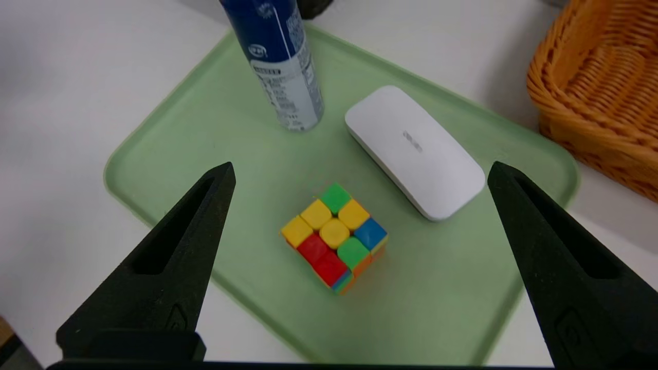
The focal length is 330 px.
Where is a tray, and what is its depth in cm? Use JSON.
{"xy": [421, 314], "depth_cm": 26.2}
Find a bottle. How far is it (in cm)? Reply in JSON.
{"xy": [266, 19], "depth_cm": 20.7}
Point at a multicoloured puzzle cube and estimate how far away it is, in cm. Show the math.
Location: (334, 234)
Endpoints: (310, 264), (366, 211)
Apparent size = √((366 - 310)² + (264 - 211)²) = 77 px
Physical size ≈ 5.4 cm
Depth = focal length · physical size / apparent size = 330 · 5.4 / 77 = 23.1 cm
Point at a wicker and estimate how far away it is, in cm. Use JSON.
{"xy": [592, 73], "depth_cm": 30.9}
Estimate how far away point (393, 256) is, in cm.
28.0
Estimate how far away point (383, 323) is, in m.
0.26
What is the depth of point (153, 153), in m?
0.34
